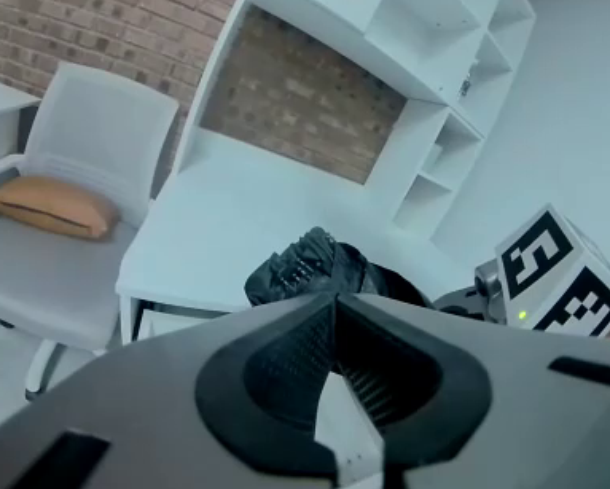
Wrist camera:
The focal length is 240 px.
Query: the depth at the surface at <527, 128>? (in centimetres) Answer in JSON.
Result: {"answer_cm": 79.4}
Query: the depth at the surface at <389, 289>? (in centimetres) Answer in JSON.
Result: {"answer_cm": 17.1}
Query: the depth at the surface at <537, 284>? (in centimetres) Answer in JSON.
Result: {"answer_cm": 11.0}
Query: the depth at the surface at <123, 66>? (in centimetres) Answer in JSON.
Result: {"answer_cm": 55.0}
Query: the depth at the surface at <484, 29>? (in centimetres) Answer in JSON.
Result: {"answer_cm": 47.4}
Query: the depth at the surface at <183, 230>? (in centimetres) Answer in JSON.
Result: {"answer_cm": 40.8}
